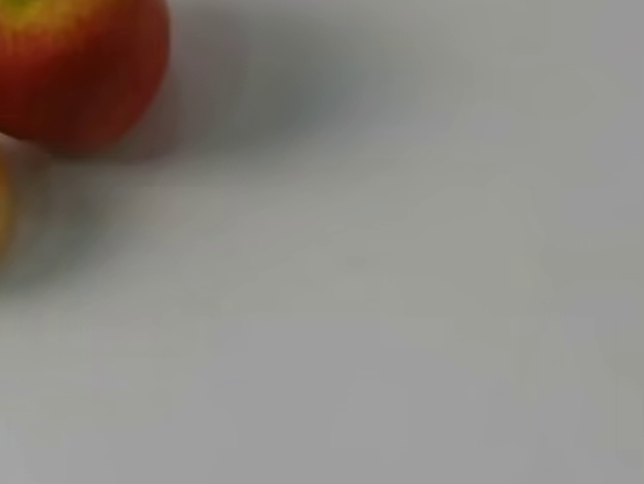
depth of the apple @ 46,15
I need it in cm. Answer in JSON. Answer: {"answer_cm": 40.7}
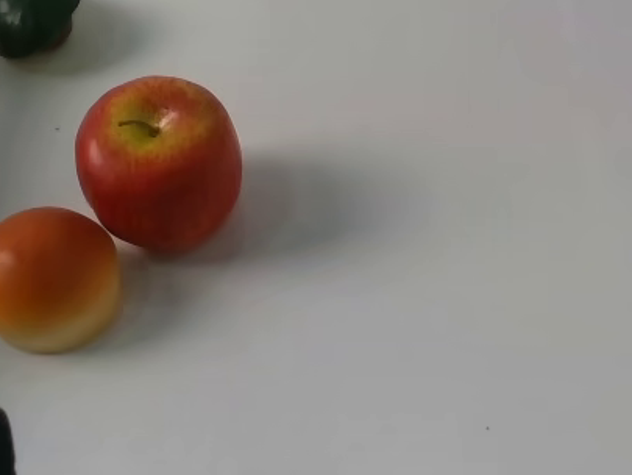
depth of the apple @ 158,160
I need it in cm. Answer in JSON. Answer: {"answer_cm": 43.8}
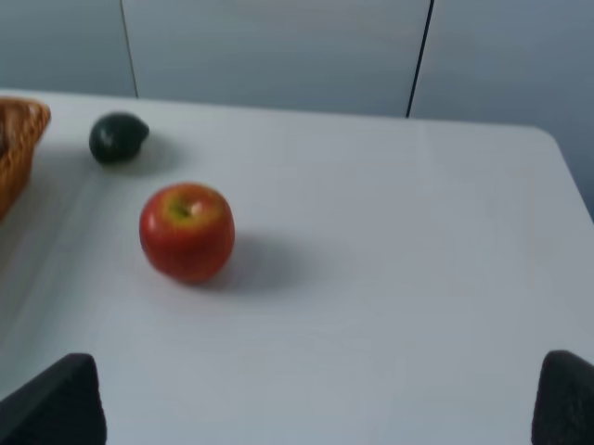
depth of the dark green round fruit @ 117,138
I need it in cm. Answer in JSON. Answer: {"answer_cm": 59.0}
